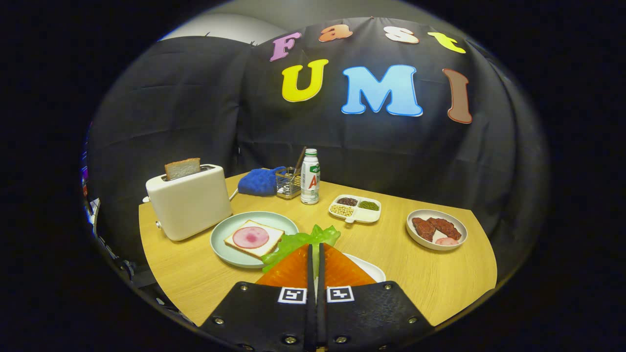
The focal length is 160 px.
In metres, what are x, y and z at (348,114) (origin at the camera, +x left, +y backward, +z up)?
(-0.137, -0.656, 0.354)

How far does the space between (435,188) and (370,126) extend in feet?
1.380

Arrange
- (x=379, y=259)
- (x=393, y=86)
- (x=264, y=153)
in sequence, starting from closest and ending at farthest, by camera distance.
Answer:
(x=379, y=259) → (x=393, y=86) → (x=264, y=153)

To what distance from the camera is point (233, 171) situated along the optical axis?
120.0 centimetres

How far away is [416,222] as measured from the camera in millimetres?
391

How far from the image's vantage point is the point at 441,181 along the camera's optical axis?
0.537m

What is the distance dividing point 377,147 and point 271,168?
659mm

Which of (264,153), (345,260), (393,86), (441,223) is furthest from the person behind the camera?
(264,153)

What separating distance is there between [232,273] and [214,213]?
20.6 centimetres

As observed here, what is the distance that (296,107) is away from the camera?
2.547 ft

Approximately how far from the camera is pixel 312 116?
745mm

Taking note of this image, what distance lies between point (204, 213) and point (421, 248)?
55.7 cm

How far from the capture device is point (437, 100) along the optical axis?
428 mm

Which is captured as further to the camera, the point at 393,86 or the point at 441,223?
the point at 393,86

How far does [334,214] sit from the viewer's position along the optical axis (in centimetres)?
46.8

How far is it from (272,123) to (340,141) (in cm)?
46.1

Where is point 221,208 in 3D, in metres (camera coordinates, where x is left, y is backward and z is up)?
(0.269, -0.381, -0.083)

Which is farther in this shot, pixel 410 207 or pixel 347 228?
pixel 410 207

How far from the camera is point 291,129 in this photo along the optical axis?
82.9cm

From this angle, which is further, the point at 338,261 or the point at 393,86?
the point at 393,86

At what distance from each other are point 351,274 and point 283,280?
0.143ft

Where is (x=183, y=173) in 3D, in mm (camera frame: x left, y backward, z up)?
(352, -308, 26)

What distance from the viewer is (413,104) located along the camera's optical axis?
49.3cm
